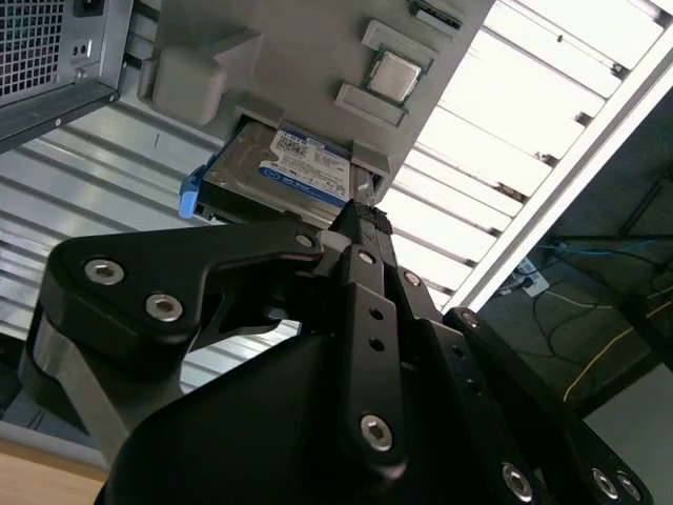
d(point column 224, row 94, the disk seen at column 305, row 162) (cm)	10.4
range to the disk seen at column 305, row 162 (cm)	28.6
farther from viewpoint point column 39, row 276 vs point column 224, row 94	point column 39, row 276
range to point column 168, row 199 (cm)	39.2
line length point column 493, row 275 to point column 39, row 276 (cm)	48.4
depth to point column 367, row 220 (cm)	16.0
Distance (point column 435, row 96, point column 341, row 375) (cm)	30.0
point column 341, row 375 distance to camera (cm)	7.5
